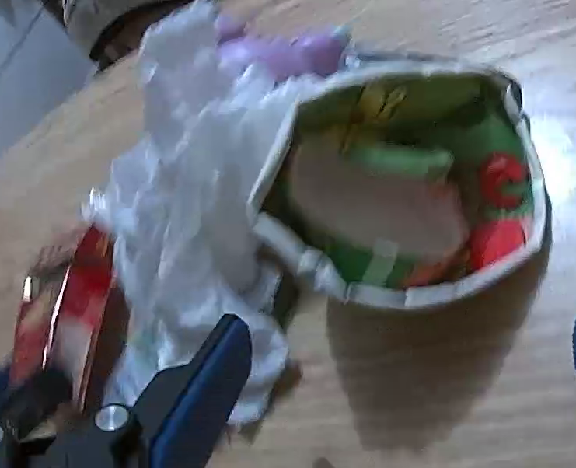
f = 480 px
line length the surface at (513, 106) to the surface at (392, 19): 11.8cm.
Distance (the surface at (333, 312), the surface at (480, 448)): 6.9cm.
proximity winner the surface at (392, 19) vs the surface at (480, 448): The surface at (480, 448).
